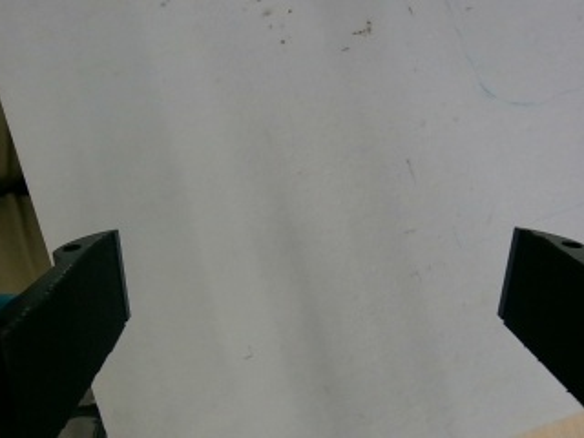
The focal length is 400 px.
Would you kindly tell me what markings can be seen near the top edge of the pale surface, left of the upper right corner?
Small brown specks and a thin blue line
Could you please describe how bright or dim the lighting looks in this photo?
The lighting is rather dim and uneven, with soft shadows across the scene.
In terms of distance to the camera, which is greater: the bare white sheet @ x=322, y=210 or the spot at pixel x=583, y=371?
I think the bare white sheet @ x=322, y=210.
Range to the spot at pixel x=19, y=28? No need to be exact.
Roughly 0.25 meters from the viewpoint.
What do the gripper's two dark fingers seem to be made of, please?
They seem to be made of black plastic.
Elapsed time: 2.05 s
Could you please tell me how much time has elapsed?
2.05 s
